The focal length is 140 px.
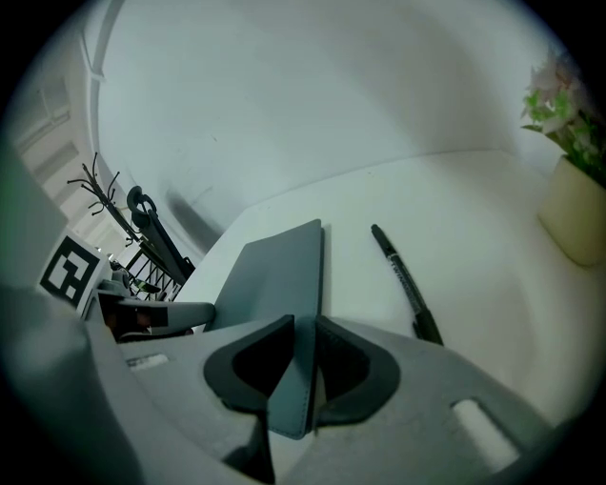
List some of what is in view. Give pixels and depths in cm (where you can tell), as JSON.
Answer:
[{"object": "pot", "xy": [576, 204]}, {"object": "pen", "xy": [405, 281], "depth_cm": 10.2}]

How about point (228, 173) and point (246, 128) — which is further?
point (228, 173)

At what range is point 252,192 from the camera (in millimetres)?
489

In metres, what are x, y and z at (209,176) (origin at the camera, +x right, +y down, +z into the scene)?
(-0.376, -0.263, 0.489)

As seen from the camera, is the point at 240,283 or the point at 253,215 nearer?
the point at 240,283

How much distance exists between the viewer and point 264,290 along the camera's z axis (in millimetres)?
158

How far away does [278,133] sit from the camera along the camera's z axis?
32.0 cm

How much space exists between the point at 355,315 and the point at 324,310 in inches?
1.20

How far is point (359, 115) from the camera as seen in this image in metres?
0.24

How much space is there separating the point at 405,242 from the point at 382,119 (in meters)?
0.29

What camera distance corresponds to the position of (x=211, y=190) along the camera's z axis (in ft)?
1.77

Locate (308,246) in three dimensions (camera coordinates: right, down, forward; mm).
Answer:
(6, 5, 176)

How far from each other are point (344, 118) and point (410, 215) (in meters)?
0.27

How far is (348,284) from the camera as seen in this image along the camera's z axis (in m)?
0.14

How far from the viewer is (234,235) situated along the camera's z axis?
0.38 metres

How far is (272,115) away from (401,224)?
1.251 ft

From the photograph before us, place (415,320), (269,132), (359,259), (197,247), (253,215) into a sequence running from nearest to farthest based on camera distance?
(415,320) → (359,259) → (269,132) → (253,215) → (197,247)

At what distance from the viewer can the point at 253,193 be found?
490 millimetres
